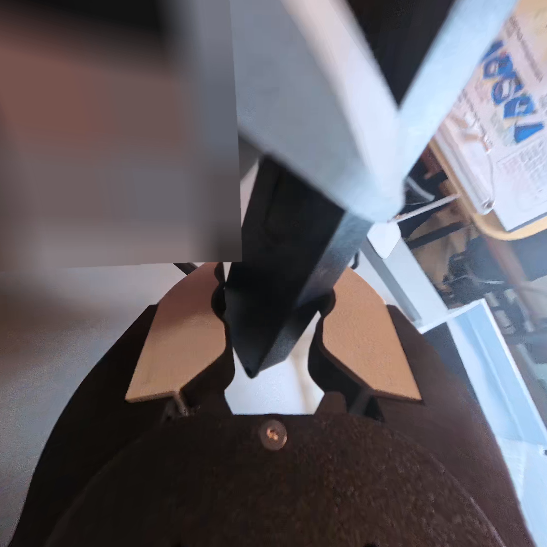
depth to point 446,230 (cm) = 169
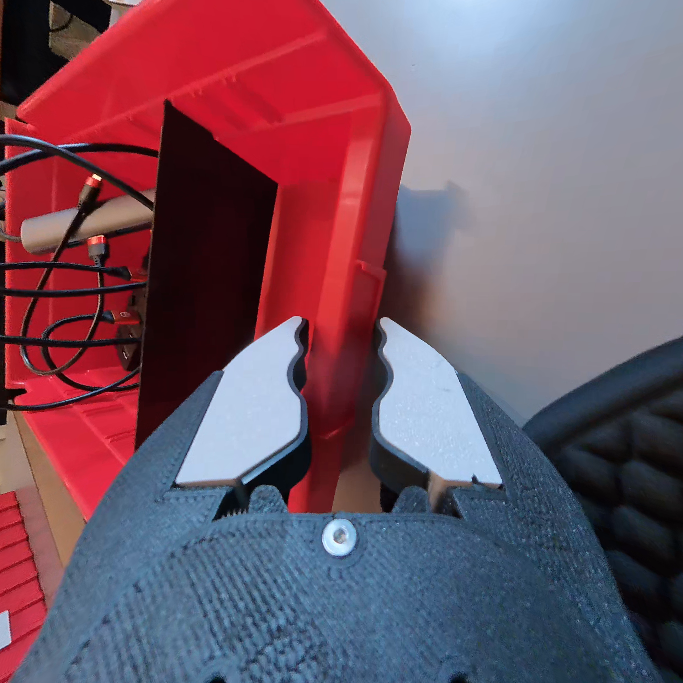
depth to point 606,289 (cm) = 11
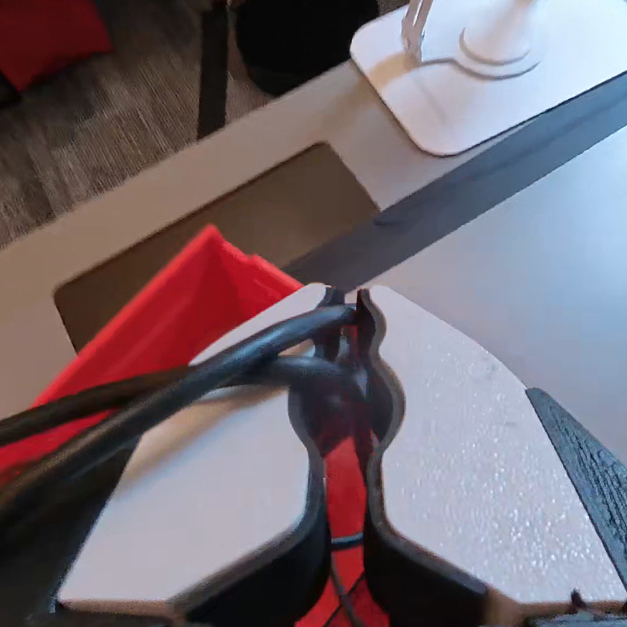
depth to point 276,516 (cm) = 7
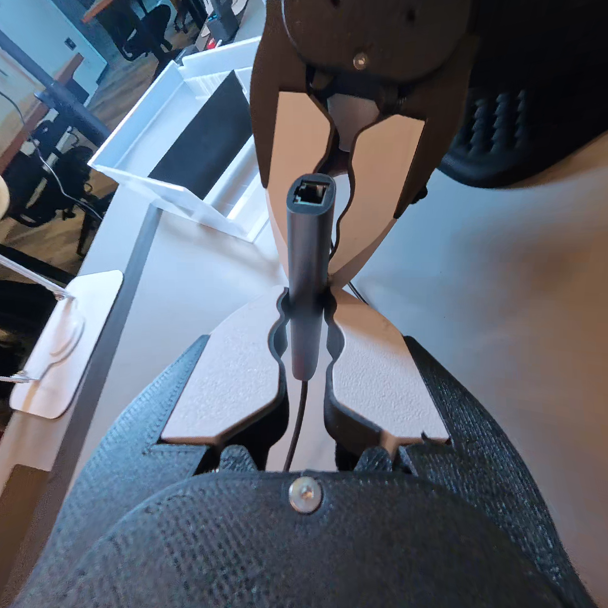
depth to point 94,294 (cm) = 45
